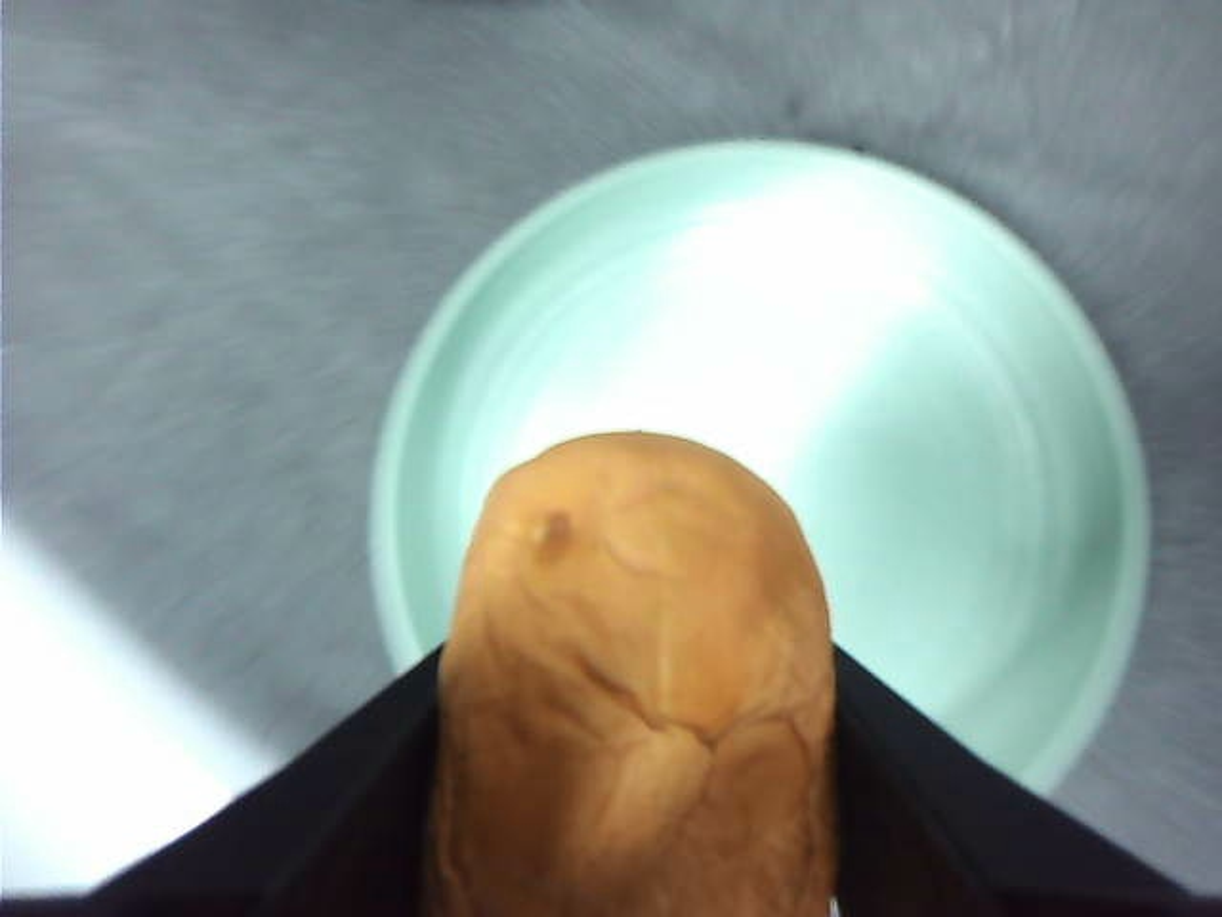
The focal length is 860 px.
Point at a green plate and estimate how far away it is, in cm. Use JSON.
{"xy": [795, 306], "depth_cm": 25.0}
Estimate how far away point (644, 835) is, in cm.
8.2
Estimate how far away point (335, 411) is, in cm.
27.0
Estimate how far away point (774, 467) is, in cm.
24.9
